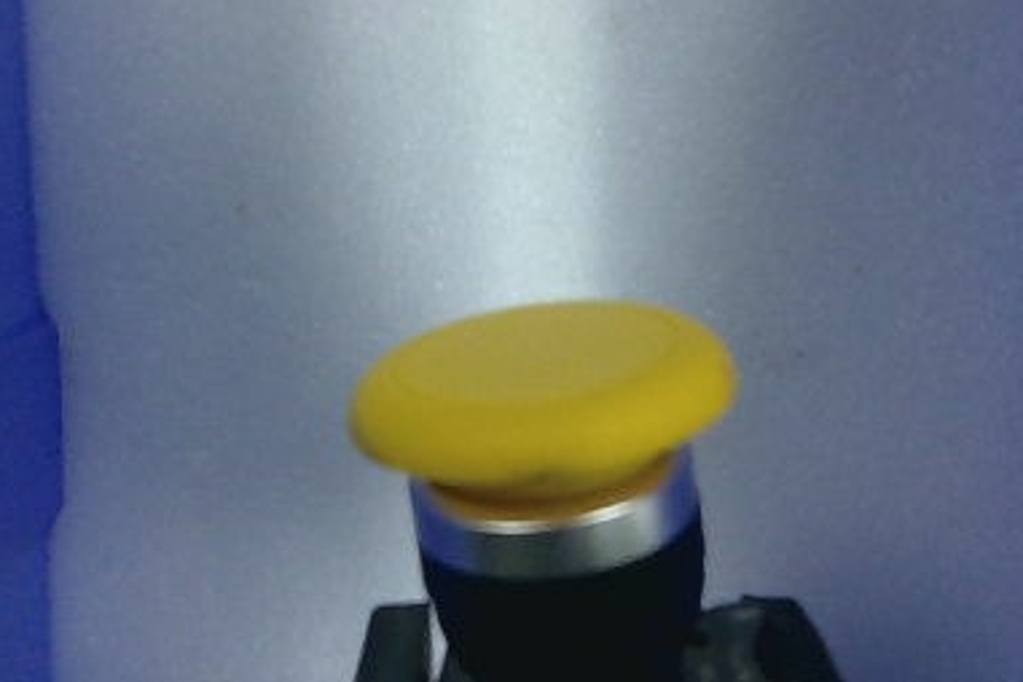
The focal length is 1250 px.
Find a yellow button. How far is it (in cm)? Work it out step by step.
Position in the image: (543, 401)
Endpoints: (352, 431), (734, 372)
Size in the image = √((734 - 352)² + (431 - 372)²) = 387 px
Physical size ≈ 4.3 cm
Distance = focal length · physical size / size in the image = 1250 · 4.3 / 387 = 13.9 cm
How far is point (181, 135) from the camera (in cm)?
21.0
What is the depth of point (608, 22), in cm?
20.6
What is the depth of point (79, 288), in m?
0.21
